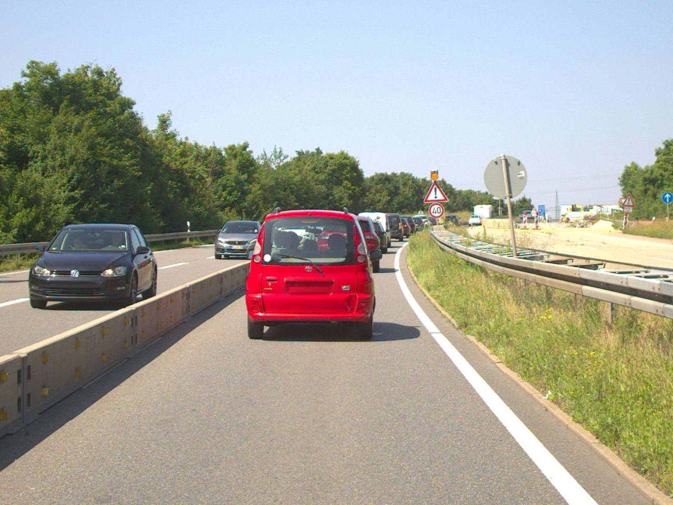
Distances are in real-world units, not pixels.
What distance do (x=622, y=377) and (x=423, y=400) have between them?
1777mm

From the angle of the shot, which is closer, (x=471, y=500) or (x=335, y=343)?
(x=471, y=500)

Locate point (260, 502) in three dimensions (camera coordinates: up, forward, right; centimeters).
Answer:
(-134, 828, -41)

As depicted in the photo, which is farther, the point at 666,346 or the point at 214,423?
the point at 666,346

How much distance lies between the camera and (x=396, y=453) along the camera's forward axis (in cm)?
1021

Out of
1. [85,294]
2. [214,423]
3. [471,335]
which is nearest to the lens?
[214,423]

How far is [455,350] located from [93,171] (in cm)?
5166

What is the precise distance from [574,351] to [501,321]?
4.20 metres

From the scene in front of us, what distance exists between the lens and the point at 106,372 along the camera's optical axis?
14483 mm

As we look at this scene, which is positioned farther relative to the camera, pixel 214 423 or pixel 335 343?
pixel 335 343

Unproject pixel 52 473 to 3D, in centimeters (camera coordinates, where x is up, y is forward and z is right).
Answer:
(-132, 923, -171)

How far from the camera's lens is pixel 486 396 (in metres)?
13.4

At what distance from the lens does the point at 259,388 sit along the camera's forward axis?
14.2m

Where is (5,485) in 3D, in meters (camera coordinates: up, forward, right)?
(-1.34, 8.89, -1.92)

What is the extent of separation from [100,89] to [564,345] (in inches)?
2401

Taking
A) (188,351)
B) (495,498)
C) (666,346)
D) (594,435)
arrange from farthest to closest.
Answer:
(188,351) → (666,346) → (594,435) → (495,498)

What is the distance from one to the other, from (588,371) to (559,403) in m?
0.87

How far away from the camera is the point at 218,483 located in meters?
9.02

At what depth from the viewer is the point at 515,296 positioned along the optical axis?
23.0m

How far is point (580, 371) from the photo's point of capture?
13.0 meters

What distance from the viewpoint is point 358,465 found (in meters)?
9.73

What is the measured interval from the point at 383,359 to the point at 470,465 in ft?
24.4

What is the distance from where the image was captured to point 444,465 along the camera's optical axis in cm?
965
